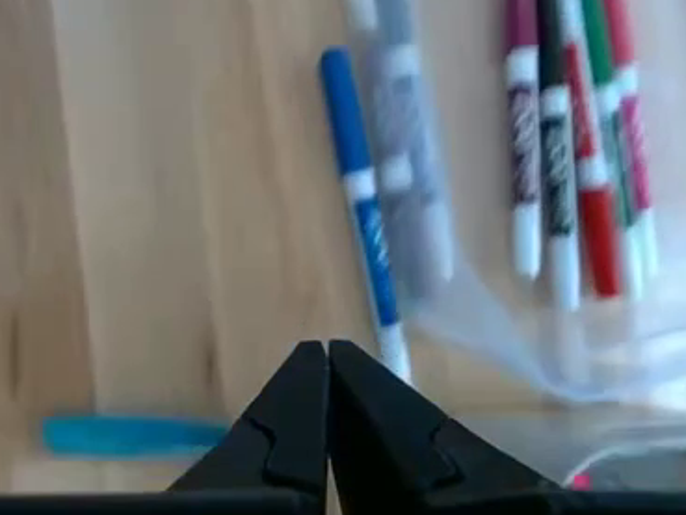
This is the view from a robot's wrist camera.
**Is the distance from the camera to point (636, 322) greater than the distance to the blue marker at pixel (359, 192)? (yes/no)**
Yes.

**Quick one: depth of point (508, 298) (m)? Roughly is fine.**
0.25 metres.

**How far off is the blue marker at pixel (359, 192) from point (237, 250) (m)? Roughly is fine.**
0.05 metres.

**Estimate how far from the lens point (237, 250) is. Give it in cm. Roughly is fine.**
22 centimetres.

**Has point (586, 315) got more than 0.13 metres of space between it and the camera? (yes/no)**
Yes.

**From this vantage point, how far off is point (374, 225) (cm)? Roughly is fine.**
23 centimetres.

